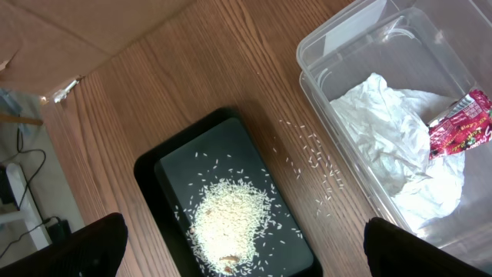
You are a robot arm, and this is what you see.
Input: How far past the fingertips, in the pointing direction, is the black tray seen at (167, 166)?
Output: Approx. 277 millimetres.
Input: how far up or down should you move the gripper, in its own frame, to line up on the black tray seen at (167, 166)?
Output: Down 148 millimetres.
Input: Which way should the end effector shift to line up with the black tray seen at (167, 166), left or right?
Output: Left.
